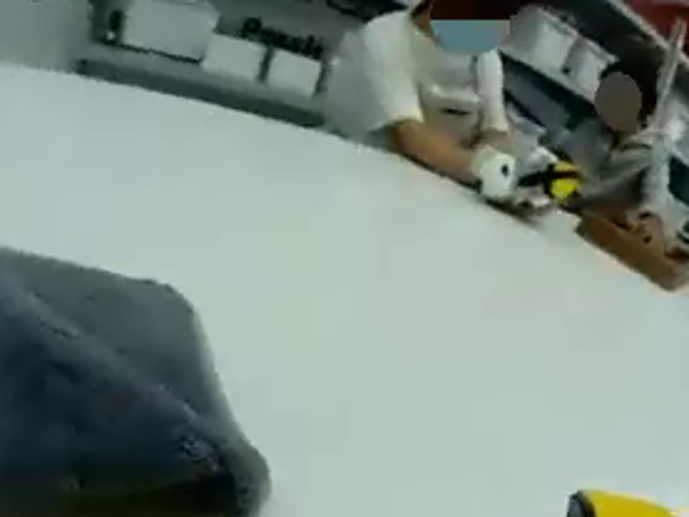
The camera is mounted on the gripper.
<question>depth of point <369, 108>
A: 14.5 inches
B: 25.6 inches
C: 45.2 inches
D: 8.2 inches</question>
<answer>C</answer>
<question>Point <215, 433> and point <491, 170>: which is further from the camera?
A: point <215, 433>
B: point <491, 170></question>
<answer>B</answer>
<question>Is the separation between point <491, 366> and the camera under 7 inches?
A: Yes
B: No</question>
<answer>B</answer>
<question>Which lies at a shorter distance from the camera: point <645, 334> or point <476, 155>?
A: point <476, 155>
B: point <645, 334></question>
<answer>B</answer>
<question>From this vantage point, how far off is point <267, 1>?
A: 94.4 inches
B: 863.9 inches
C: 413.0 inches
D: 197.4 inches</question>
<answer>A</answer>
